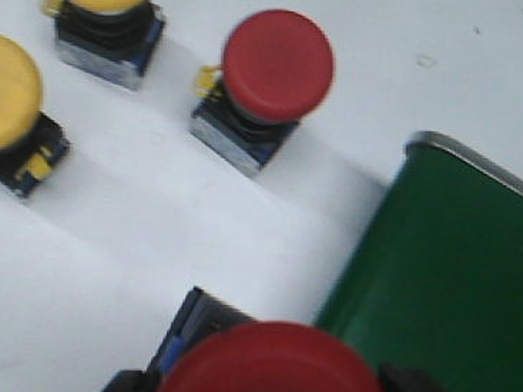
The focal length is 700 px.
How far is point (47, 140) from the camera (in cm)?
25.5
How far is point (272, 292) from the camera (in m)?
0.294
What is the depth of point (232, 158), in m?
0.291
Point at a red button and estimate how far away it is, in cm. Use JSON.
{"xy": [278, 56], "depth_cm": 22.9}
